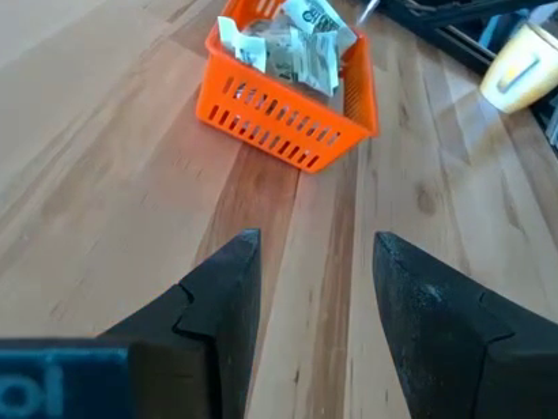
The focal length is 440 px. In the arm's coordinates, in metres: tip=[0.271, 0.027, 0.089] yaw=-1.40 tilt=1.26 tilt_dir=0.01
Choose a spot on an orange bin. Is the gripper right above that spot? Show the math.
Orange bin: pixel (251, 106)
Going straight down, the gripper lands at: (191, 410)
Gap right in the picture ≈ -0.005 m, ignoring height (the point only appears right of the landing spot because of the viewpoint)
Gap up in the picture ≈ 0.156 m
Picture right, in the arm's axes = (cos(yaw), sin(yaw)) = (cos(-1.40), sin(-1.40)) = (0.170, -0.985)
Picture up, in the arm's axes = (-sin(yaw), cos(yaw)) = (0.985, 0.170)
Move = gap right × picture right + gap up × picture up = -0.005 × (0.170, -0.985) + 0.156 × (0.985, 0.170) = (0.153, 0.031) m
New position = tip + move = (0.271, 0.027) + (0.153, 0.031) = (0.424, 0.058) m
Distance to move = √(0.153² + 0.031²) = 0.156 m
Lined up (within 0.02 m)? 0.156 ≥ 0.02, so no
